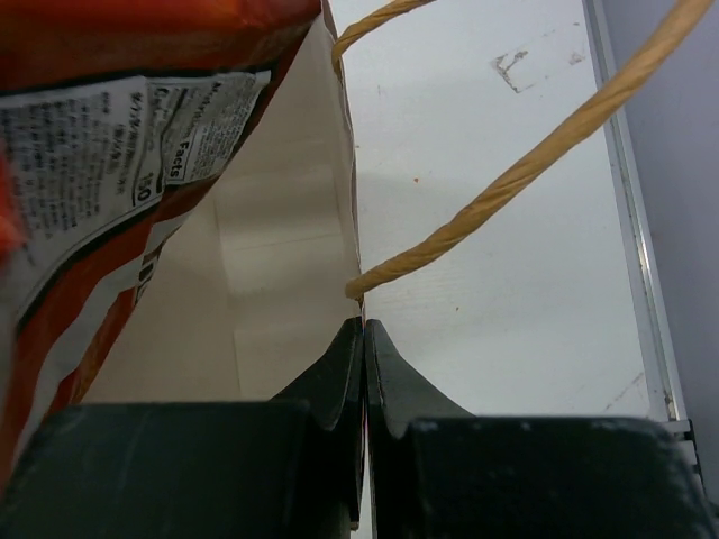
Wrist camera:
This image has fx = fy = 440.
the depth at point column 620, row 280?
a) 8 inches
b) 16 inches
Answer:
b) 16 inches
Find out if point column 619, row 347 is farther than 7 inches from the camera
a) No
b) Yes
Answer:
b) Yes
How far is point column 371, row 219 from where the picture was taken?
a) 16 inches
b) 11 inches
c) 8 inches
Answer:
a) 16 inches
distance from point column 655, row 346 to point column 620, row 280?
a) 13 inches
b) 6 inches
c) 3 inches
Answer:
c) 3 inches
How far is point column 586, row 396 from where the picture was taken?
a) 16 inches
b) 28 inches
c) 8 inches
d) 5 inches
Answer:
a) 16 inches
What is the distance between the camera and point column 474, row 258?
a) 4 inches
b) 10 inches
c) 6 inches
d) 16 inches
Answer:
d) 16 inches
